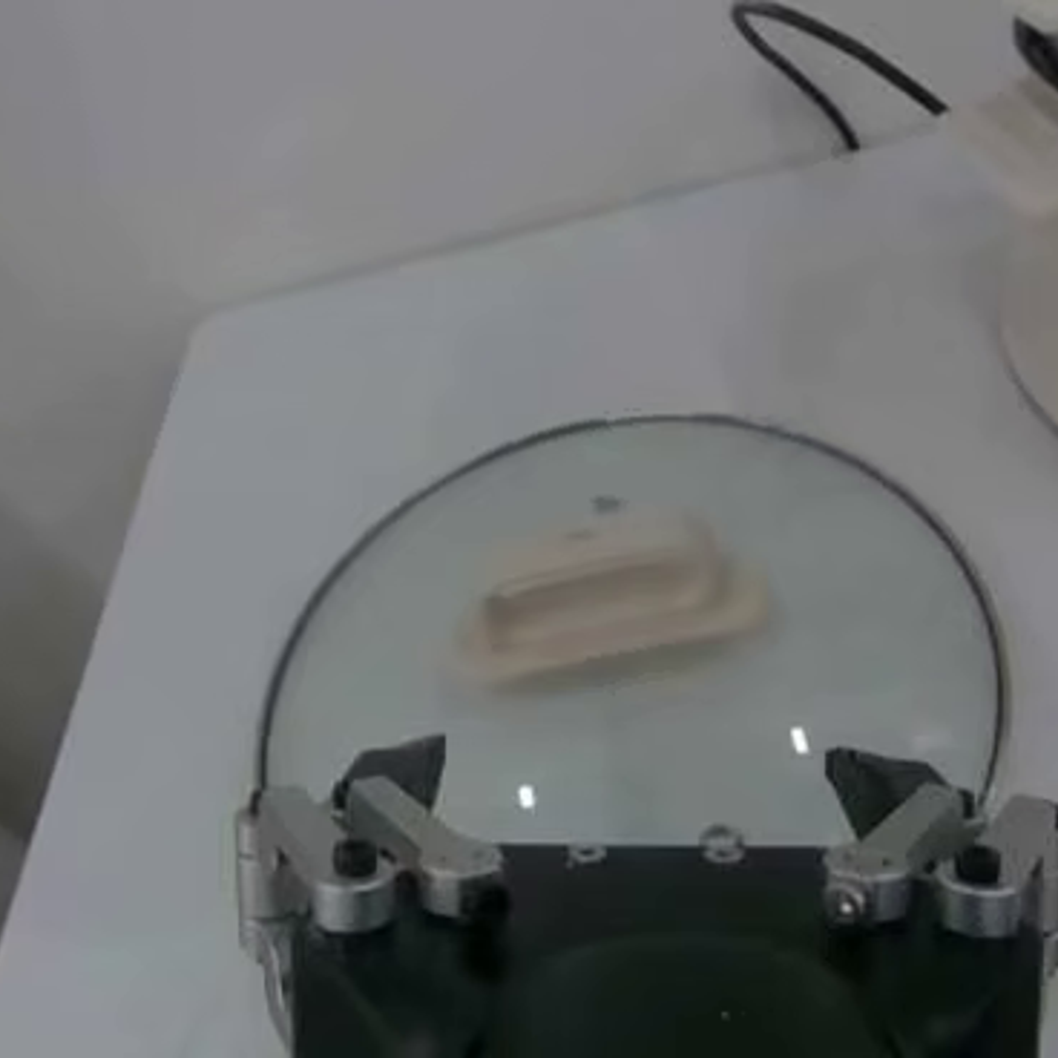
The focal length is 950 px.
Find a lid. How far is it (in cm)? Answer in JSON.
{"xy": [662, 605], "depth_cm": 33.6}
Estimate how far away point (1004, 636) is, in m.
0.339
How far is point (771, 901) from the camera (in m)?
0.151
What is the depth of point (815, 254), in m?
0.537
